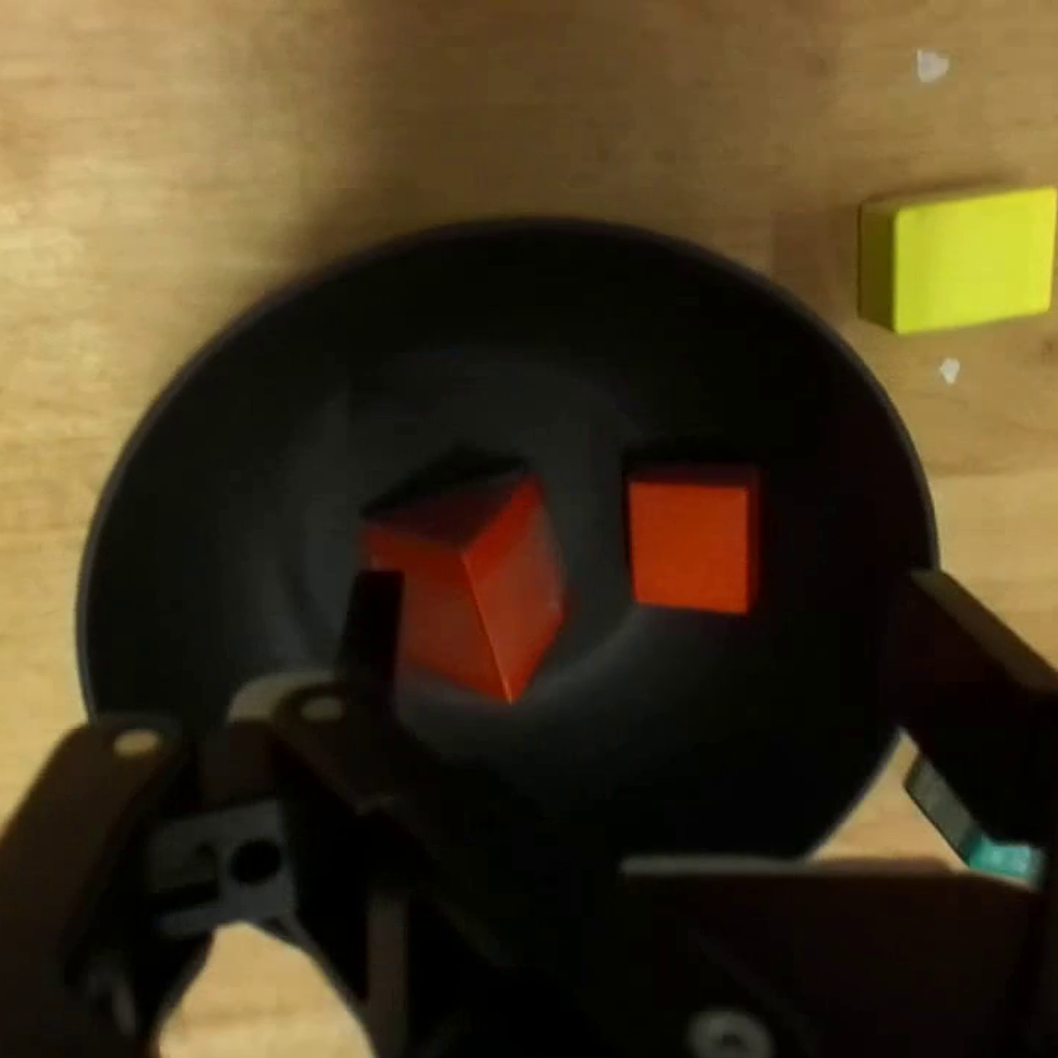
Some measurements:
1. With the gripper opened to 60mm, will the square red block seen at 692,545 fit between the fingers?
Yes.
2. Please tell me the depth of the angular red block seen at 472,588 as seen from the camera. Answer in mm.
231
